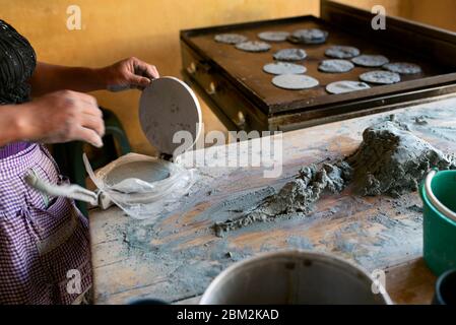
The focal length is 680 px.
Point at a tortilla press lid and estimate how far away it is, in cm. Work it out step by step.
Pixel: (170, 114)
Edges: (163, 77), (173, 153)
Size in the image = sqrt((173 - 163)**2 + (153 - 77)**2) = 77 px
Physical size ~ 17.3 cm
Distance = focal length * physical size / size in the image = 680 * 17.3 / 77 = 152.8 cm
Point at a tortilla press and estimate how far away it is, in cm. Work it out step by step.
Pixel: (159, 132)
Edges: (90, 203), (196, 102)
Size in the image = sqrt((196 - 90)**2 + (203 - 102)**2) = 146 px
Physical size ~ 32.1 cm
Distance = focal length * physical size / size in the image = 680 * 32.1 / 146 = 149.5 cm
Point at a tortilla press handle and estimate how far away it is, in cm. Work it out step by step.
Pixel: (67, 191)
Edges: (25, 179), (110, 203)
Size in the image = sqrt((110 - 25)**2 + (203 - 179)**2) = 88 px
Physical size ~ 17.6 cm
Distance = focal length * physical size / size in the image = 680 * 17.6 / 88 = 136.0 cm
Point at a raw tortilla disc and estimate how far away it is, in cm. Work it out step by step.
Pixel: (138, 172)
Edges: (106, 176), (168, 170)
Size in the image = sqrt((168 - 106)**2 + (176 - 170)**2) = 62 px
Physical size ~ 13.6 cm
Distance = focal length * physical size / size in the image = 680 * 13.6 / 62 = 149.2 cm
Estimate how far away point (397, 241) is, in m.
1.291
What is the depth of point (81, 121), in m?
1.315
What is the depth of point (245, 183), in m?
1.495
